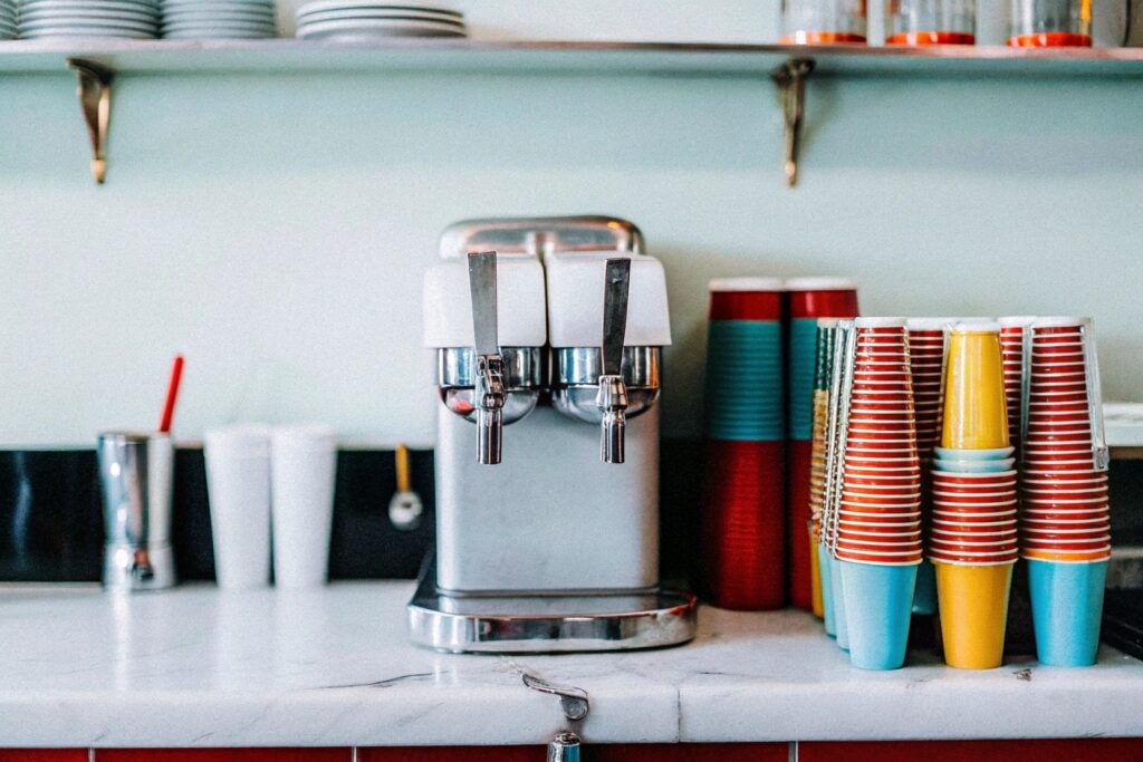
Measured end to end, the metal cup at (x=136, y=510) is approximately 0.2 metres.
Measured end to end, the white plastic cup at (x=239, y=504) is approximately 0.2 metres.
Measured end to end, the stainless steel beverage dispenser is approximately 0.4 metres.
